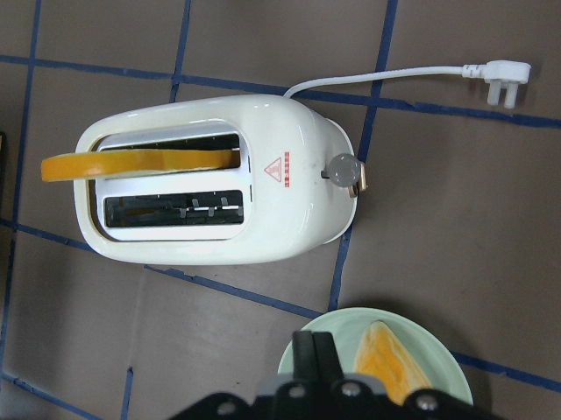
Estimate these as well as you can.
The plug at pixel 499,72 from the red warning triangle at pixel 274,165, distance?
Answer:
Estimated: 0.230 metres.
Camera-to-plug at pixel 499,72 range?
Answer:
Approximately 0.363 metres.
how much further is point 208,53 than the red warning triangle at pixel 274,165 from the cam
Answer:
Around 0.191 metres, I think.
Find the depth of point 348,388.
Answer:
Roughly 0.113 metres from the viewpoint.
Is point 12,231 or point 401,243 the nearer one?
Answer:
Point 401,243 is closer to the camera.
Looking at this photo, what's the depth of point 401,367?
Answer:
Around 0.392 metres.
